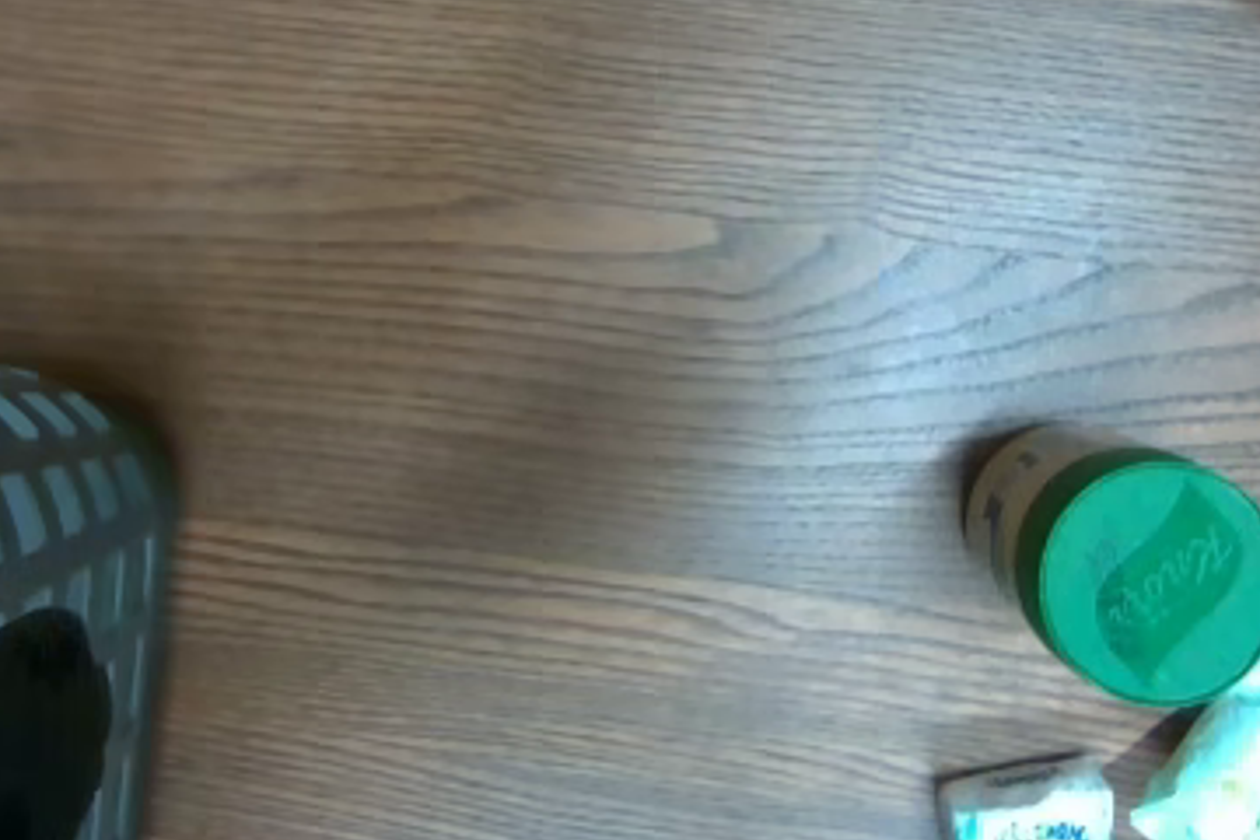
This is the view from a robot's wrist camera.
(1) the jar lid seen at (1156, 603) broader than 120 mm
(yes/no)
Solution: No.
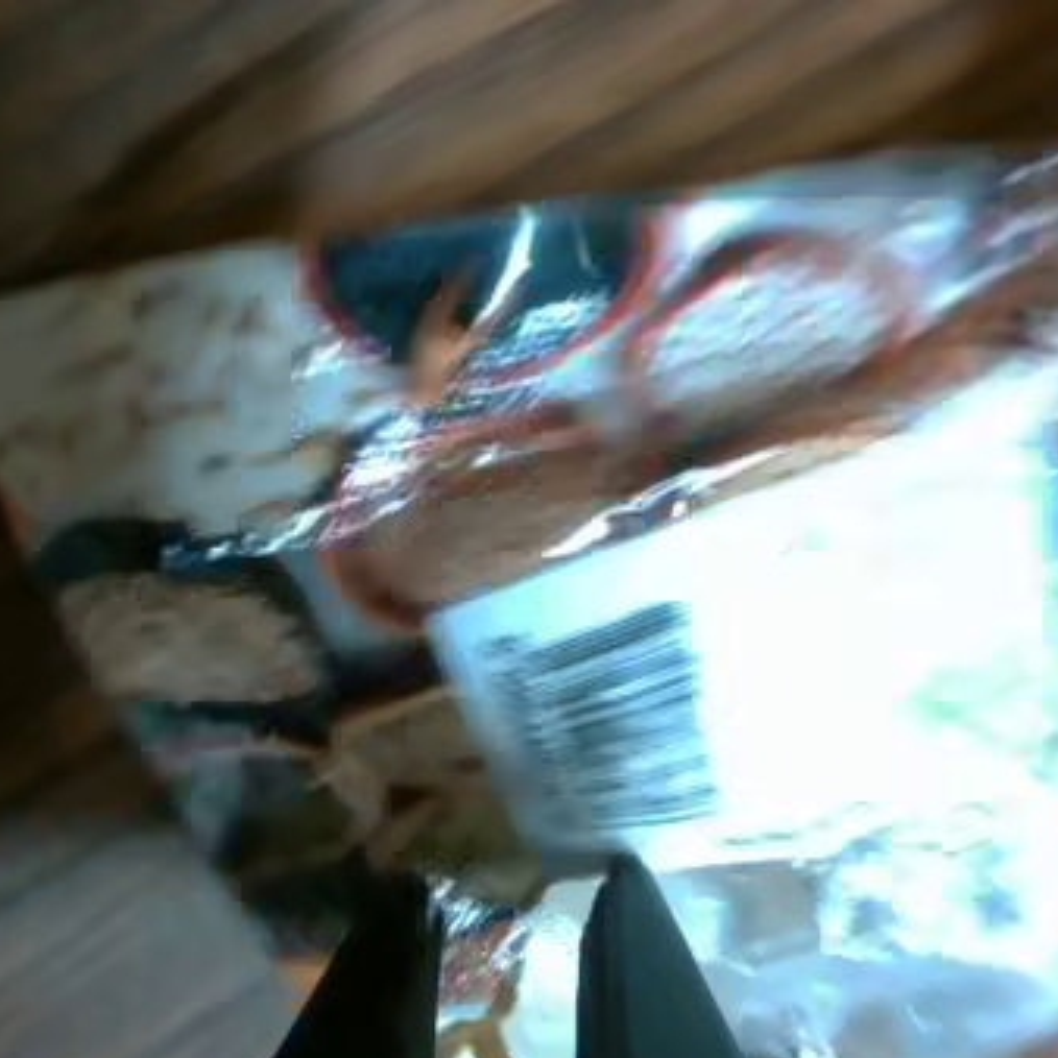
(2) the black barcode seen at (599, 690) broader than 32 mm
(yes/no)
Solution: No.
